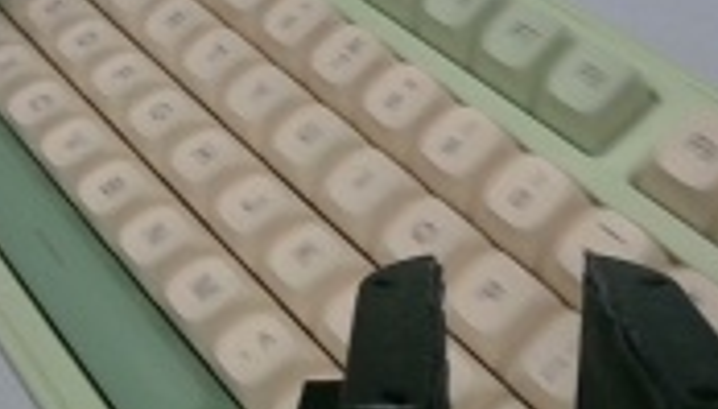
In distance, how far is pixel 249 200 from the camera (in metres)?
0.188

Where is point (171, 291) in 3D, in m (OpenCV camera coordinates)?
(-0.037, 0.017, 0.180)

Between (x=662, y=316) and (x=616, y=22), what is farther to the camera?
(x=616, y=22)

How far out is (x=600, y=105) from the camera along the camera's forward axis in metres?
0.174

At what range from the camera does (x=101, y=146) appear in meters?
0.209

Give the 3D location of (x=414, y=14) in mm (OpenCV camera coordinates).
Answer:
(13, -43, 208)

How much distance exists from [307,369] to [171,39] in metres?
0.101

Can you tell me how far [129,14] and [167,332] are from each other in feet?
0.314

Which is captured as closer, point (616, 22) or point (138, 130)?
point (138, 130)

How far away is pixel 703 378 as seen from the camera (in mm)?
74

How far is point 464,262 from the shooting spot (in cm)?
16.6

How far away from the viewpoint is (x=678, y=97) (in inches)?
7.06

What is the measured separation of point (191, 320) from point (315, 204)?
0.116 ft

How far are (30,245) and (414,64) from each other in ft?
0.301

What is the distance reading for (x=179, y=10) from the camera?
230mm

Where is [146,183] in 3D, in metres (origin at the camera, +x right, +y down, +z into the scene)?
(-0.046, -0.004, 0.200)

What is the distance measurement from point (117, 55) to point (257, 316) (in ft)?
0.289

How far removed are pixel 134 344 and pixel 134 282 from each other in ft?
0.059

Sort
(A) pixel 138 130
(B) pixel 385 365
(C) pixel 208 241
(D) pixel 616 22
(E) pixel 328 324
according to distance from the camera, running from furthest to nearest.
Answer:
1. (D) pixel 616 22
2. (A) pixel 138 130
3. (C) pixel 208 241
4. (E) pixel 328 324
5. (B) pixel 385 365

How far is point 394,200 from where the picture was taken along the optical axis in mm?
179

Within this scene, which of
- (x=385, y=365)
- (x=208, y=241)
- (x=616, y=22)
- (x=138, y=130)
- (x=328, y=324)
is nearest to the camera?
(x=385, y=365)

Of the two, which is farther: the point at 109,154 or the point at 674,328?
the point at 109,154

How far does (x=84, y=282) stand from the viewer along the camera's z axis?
18.8cm
